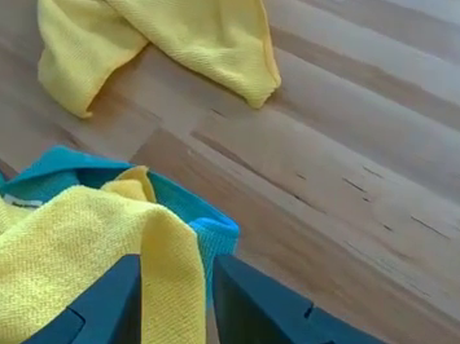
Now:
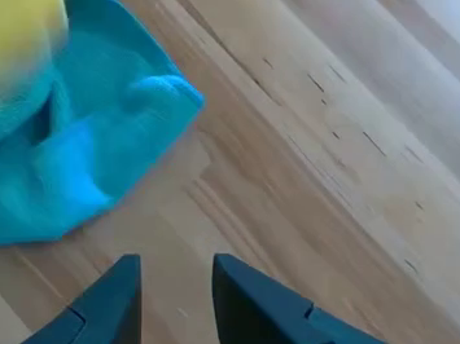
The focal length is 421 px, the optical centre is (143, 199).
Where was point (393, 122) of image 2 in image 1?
[439, 201]
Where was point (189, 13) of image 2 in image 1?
[220, 152]
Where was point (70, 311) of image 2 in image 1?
on the gripper
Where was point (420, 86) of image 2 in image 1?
[454, 161]
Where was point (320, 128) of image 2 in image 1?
[370, 224]
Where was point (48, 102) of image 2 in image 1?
hidden
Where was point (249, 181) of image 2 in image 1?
[316, 290]
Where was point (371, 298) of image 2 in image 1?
out of view
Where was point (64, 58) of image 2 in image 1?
hidden
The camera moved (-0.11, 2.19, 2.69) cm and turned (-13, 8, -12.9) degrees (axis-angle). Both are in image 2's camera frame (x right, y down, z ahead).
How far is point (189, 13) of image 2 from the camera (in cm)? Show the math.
Same point in image 1: (220, 152)
Lens distortion: small
Corrected for the turn = (220, 152) rotated by (13, -8, 12.9) degrees = (183, 66)
Shift in y = 66 - 13 = 53 px
Pixels from centre = 66 - 199 = -133 px
Depth = (focal length * move down - pixels from centre * move ahead) / shift = (421 * 2.19 - (-133) * 2.69) / 53 = (921.99 - (-357.77)) / 53 = 1279.76 / 53 = 24.1 cm
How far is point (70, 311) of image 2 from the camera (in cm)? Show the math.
Same point in image 1: it moves with the camera, so can't triangulate
Depth ≈ 7.3 cm
